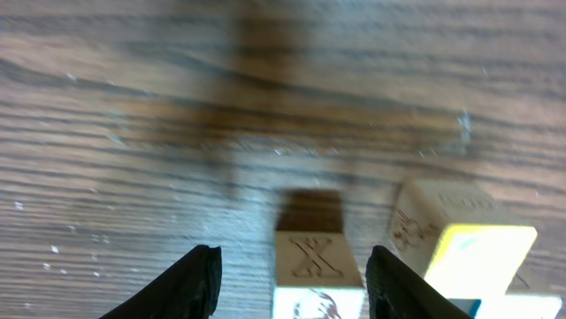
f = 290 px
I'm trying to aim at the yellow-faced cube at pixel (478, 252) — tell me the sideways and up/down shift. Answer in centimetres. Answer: Correction is 6.4 cm to the right and 0.5 cm up.
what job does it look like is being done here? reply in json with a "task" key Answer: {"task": "possibly picking up or placing a small block"}
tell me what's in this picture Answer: a blurry close-up of two black gripper fingers over a dark wood-grain surface, with a small block between them and a few more block-like pieces with yellow, blue and white faces to the right.
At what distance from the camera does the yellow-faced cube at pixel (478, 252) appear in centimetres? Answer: Roughly 9.2 cm from the viewpoint.
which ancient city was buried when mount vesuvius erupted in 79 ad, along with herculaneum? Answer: pompeii
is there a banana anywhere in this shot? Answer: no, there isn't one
